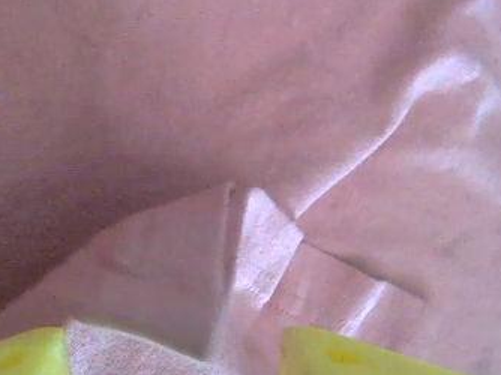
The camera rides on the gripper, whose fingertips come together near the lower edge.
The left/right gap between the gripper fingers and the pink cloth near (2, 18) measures 1.6 inches to the left.
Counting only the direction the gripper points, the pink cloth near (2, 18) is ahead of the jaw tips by 2.8 inches.
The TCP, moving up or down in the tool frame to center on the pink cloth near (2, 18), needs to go 1.4 inches up.
